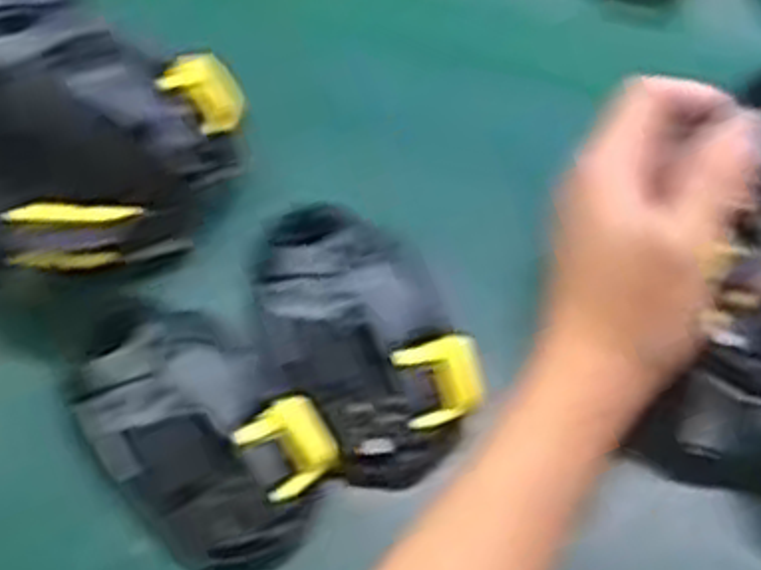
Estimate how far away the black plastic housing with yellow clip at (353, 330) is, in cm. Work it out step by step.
Endpoints: (287, 212), (433, 472)
Real size ≈ 11.5 cm
Size in pixels = √((433 − 287)² + (472 − 212)²) = 298 px
Focal length ≈ 1330 px
Distance = focal length × real size ÷ size in pixels = 1330 × 11.5 ÷ 298 = 51.3 cm
